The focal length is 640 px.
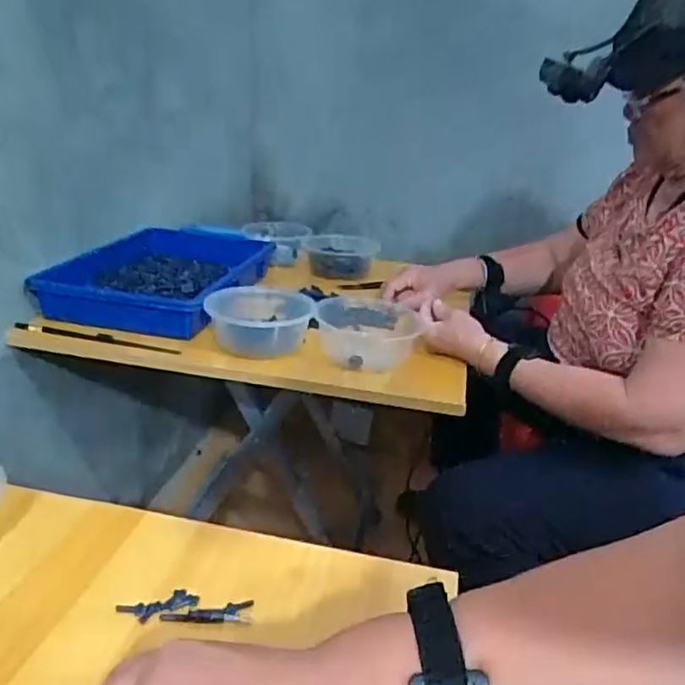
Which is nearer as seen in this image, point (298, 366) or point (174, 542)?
point (174, 542)

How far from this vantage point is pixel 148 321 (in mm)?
830

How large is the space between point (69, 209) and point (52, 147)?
102 mm

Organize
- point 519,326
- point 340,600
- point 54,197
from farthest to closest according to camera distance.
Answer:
point 519,326 → point 54,197 → point 340,600

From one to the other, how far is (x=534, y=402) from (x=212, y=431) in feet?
2.586

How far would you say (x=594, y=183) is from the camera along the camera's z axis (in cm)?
163.2

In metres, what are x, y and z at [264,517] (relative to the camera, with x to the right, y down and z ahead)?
(-0.161, 0.360, 1.320)

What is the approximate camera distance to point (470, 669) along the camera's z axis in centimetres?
28.6

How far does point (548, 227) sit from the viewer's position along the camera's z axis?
174.5 centimetres

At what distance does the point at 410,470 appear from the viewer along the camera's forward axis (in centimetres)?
115.2

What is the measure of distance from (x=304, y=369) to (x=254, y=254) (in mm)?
308

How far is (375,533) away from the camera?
1.173 metres

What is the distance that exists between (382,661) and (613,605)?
10.6 centimetres

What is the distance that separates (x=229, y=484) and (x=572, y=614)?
3.603 ft

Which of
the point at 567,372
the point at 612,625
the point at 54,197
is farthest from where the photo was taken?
the point at 54,197

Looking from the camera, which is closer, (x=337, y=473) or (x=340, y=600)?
(x=340, y=600)

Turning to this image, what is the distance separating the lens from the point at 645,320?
0.706 meters

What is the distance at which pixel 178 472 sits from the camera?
1.286m

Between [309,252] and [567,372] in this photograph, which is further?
[309,252]

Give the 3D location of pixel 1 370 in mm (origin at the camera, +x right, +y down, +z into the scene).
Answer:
(-418, 35, 788)

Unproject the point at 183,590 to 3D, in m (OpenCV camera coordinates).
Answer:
(-0.108, 0.169, 0.438)

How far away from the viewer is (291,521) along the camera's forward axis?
52.81 inches

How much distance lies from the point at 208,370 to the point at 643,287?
510mm
